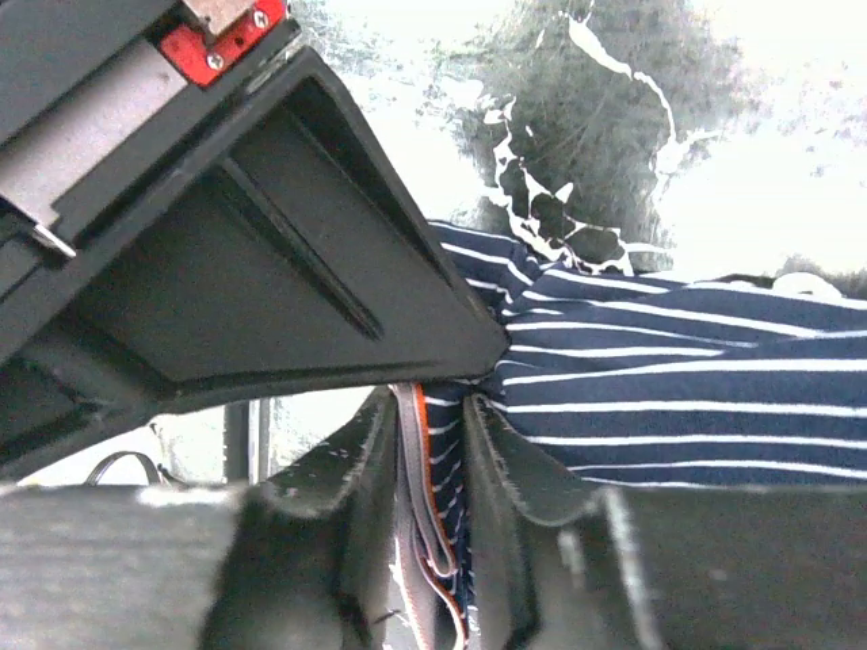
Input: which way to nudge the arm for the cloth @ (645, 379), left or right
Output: Right
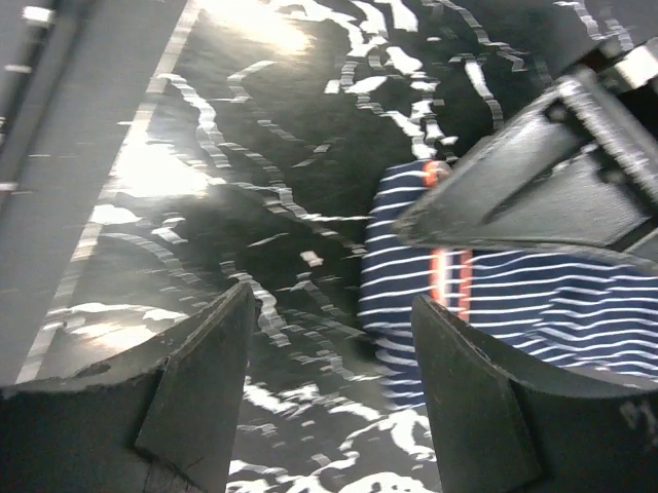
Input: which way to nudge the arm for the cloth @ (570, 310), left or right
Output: Right
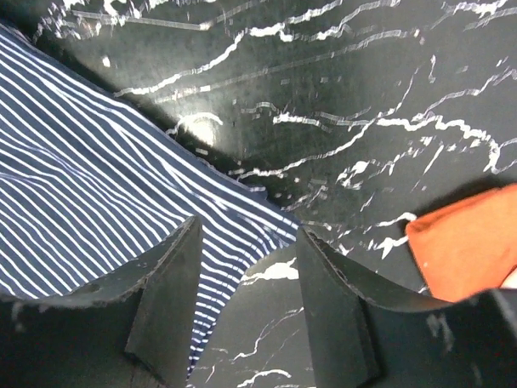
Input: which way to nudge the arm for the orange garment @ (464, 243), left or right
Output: Right
